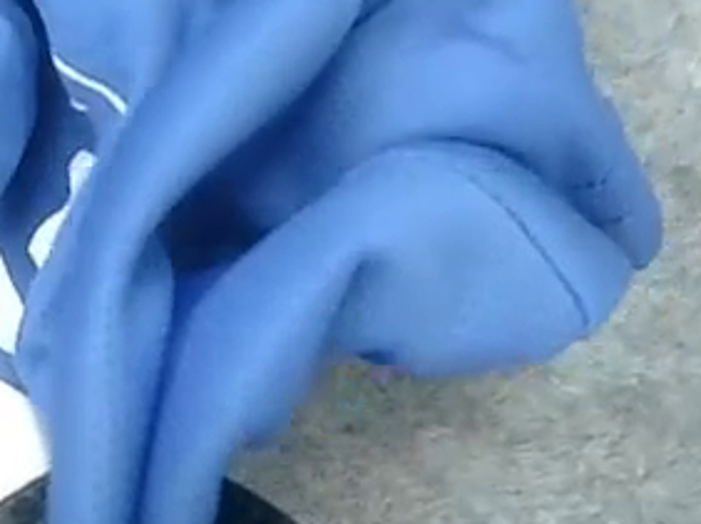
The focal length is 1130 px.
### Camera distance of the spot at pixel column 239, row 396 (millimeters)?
118 millimeters

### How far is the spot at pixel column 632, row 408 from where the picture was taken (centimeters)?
20.3 centimeters

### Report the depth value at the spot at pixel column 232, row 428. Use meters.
0.118 meters

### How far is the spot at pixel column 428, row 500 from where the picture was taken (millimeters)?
204 millimeters

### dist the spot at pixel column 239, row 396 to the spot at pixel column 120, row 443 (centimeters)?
1.4 centimeters

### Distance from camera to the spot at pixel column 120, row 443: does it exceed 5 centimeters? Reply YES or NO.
YES

